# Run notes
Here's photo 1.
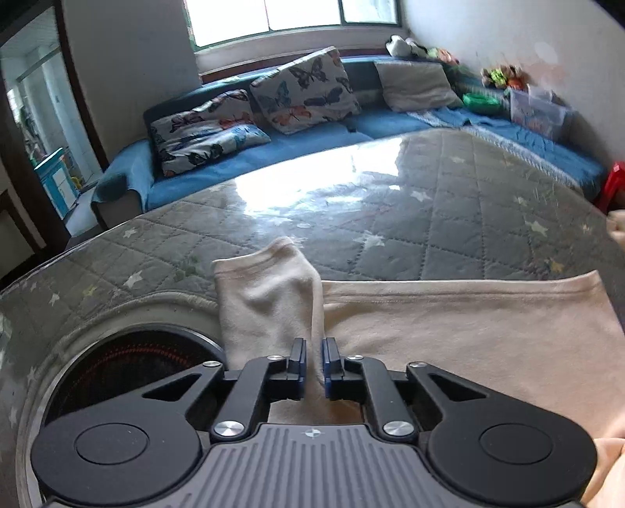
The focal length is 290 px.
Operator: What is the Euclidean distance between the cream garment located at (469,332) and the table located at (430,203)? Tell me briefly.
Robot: ~0.16 m
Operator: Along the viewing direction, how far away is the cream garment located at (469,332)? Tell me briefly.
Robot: 0.17 m from the camera.
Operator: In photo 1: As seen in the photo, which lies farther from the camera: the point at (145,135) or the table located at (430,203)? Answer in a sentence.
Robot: The point at (145,135) is farther.
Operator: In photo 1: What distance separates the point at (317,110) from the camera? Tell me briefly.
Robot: Around 1.51 m.
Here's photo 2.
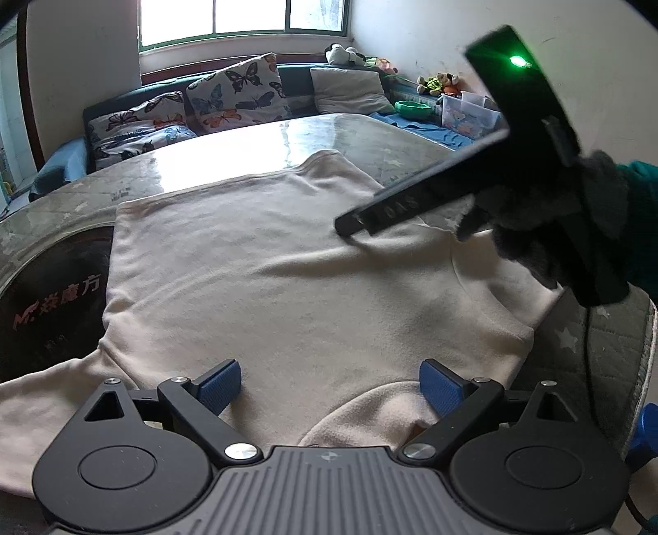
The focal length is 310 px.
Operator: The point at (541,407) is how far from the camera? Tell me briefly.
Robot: Estimated at 0.07 m.
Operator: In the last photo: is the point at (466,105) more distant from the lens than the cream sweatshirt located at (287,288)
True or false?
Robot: true
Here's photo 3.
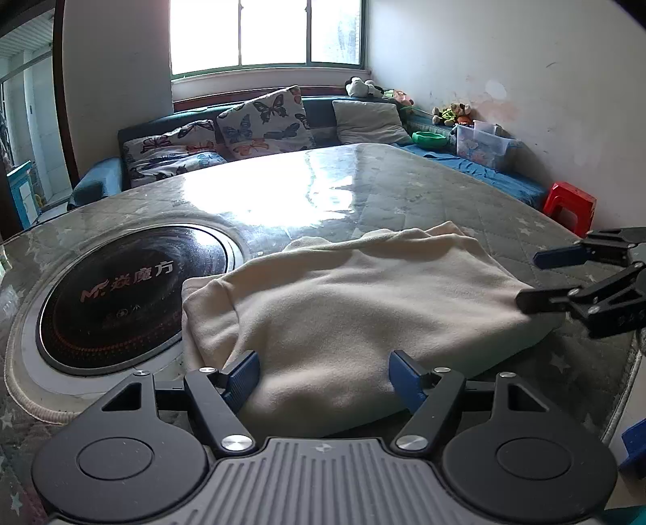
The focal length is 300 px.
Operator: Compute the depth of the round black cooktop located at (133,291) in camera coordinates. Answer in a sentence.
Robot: I'd estimate 0.25 m.
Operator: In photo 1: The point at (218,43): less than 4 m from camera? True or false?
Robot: true
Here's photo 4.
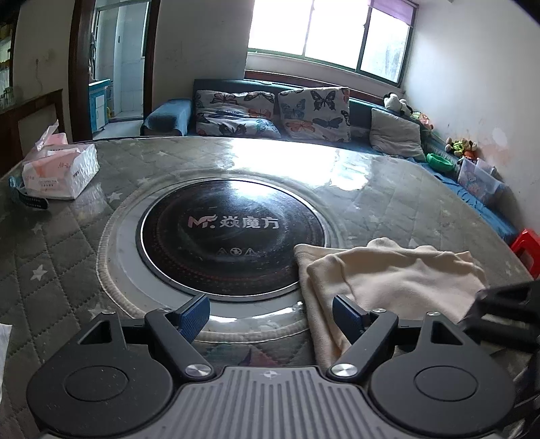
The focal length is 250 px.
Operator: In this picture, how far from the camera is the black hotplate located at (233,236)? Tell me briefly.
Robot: Roughly 0.28 m from the viewpoint.
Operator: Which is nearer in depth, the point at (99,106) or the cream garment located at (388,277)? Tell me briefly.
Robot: The cream garment located at (388,277), I think.
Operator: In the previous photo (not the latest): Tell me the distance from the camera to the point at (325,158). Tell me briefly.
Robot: Maybe 0.56 m.
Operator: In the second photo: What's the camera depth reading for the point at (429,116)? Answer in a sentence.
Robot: Its depth is about 1.81 m.
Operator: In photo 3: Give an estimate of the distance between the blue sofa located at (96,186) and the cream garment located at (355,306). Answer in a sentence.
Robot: The distance is about 1.35 m.
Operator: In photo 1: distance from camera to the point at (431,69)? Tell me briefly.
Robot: 1.57 m, roughly.
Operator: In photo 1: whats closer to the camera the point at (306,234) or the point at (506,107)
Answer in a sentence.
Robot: That would be the point at (306,234).
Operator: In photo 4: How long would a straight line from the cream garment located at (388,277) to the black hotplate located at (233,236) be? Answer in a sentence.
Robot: My estimate is 0.17 m.
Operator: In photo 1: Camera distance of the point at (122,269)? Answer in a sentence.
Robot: I'd say 0.28 m.
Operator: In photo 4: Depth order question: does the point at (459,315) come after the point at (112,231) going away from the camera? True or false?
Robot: false
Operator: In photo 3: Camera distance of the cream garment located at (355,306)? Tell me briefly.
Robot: Roughly 0.19 m from the viewpoint.
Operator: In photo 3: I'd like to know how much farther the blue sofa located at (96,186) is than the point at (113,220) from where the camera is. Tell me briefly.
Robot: Just about 0.61 m.
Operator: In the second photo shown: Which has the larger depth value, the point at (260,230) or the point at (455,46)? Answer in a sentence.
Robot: The point at (455,46) is more distant.
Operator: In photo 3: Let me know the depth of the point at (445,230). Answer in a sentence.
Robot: It's roughly 0.29 m from the lens.
